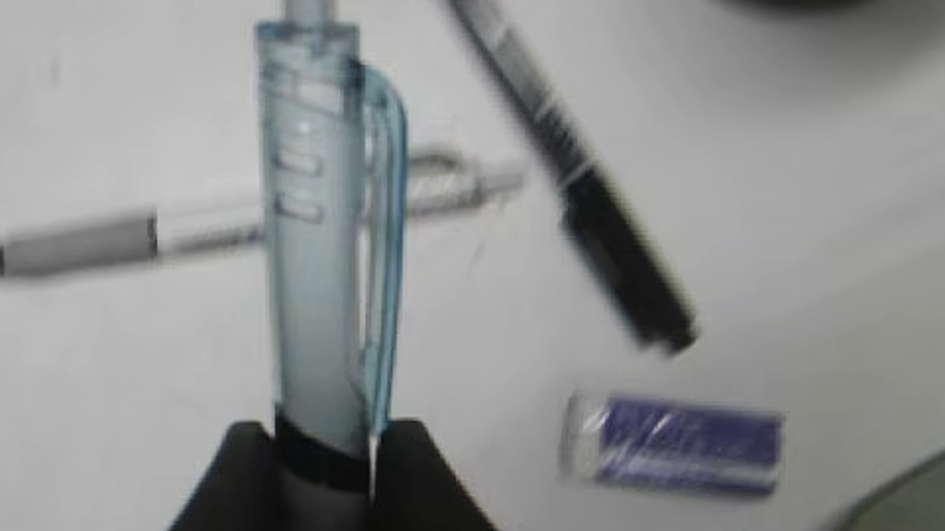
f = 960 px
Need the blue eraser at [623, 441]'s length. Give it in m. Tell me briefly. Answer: Lengthwise, the blue eraser at [623, 441] comes in at around 0.050m.
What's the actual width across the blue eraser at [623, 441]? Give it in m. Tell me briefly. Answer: Measured across, the blue eraser at [623, 441] comes to 0.021m.
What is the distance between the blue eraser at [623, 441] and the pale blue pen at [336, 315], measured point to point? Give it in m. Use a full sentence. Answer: The blue eraser at [623, 441] and the pale blue pen at [336, 315] sit about 0.148m from each other.
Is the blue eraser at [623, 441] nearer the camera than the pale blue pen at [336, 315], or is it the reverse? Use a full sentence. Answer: Comparing the blue eraser at [623, 441] and the pale blue pen at [336, 315], the smaller distance from the camera belongs to the pale blue pen.
